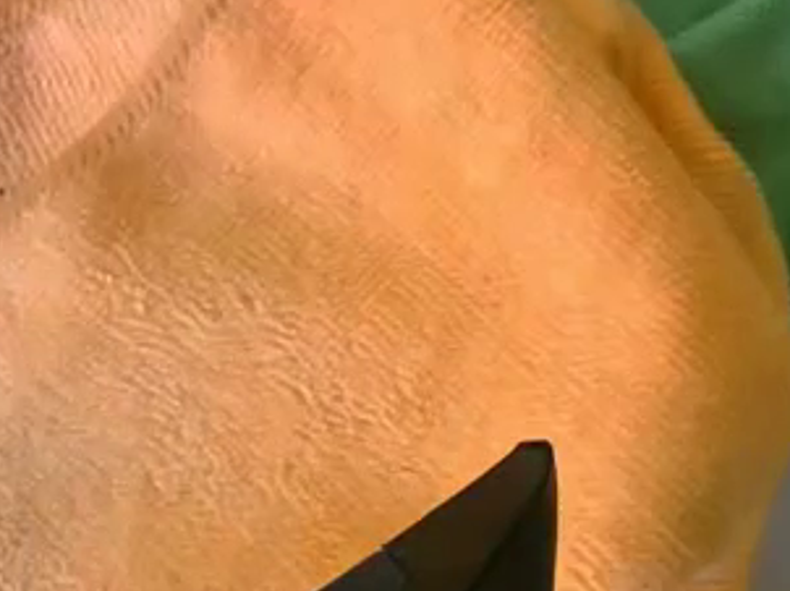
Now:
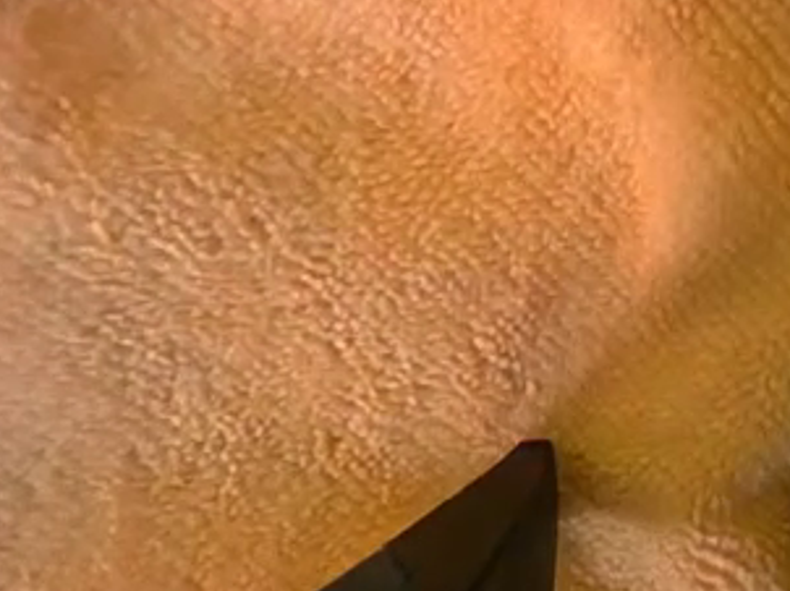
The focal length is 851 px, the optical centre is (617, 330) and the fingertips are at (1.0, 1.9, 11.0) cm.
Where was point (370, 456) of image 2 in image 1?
[314, 479]
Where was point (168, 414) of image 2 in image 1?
[176, 445]
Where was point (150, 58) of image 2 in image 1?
[180, 192]
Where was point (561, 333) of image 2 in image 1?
[461, 378]
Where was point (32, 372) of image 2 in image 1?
[88, 410]
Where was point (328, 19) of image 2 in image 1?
[302, 165]
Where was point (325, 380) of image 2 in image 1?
[290, 418]
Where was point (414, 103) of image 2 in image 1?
[360, 217]
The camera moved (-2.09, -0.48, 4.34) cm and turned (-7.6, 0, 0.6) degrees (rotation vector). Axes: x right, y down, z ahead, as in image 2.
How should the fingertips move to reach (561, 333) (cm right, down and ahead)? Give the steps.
In image 1: (461, 378)
Lens distortion: small
Without the rotation = (461, 378) rotated by (7.6, 0, -0.6) degrees = (461, 267)
Shift in x = 461 - 561 = -100 px
Pixels from centre = 461 - 617 = -156 px
Depth = (focal length × move right - pixels from centre × move ahead) / shift = (851 × (-2.09) - (-156) × 4.34) / (-100) = (-1778.59 - (-677.04)) / (-100) = -1101.55 / (-100) = 11.0 cm
Right of the camera = (x - centre x) × depth / focal length = (561 - 617) × 11.0 / 851 = -0.7 cm
Down from the camera = (y - centre y) × depth / focal length = (333 - 330) × 11.0 / 851 = 0.0 cm
From the fingertips = (right, down, depth) - fingertips = (-0.7, 0.0, 11.0) - (1.0, 1.9, 11.0) = (-1.7, -1.9, 0.0) cm
Would the fingertips close on that exact spot? maybe
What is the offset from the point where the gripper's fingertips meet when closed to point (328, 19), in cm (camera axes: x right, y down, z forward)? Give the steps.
In image 1: (302, 165)
Lens distortion: small
Without the rotation = (302, 165) rotated by (7.6, 0, -0.6) degrees = (288, 48)
Shift in x = 288 - 328 = -40 px
Pixels from centre = 288 - 617 = -329 px
Depth = (focal length × move right - pixels from centre × move ahead) / shift = (851 × (-2.09) - (-329) × 4.34) / (-40) = (-1778.59 - (-1427.86)) / (-40) = -350.73 / (-40) = 8.8 cm
Right of the camera = (x - centre x) × depth / focal length = (328 - 617) × 8.8 / 851 = -3.0 cm
Down from the camera = (y - centre y) × depth / focal length = (19 - 330) × 8.8 / 851 = -3.2 cm
From the fingertips = (right, down, depth) - fingertips = (-3.0, -3.2, 8.8) - (1.0, 1.9, 11.0) = (-4.0, -5.1, -2.2) cm
Would the fingertips close on that exact spot? no
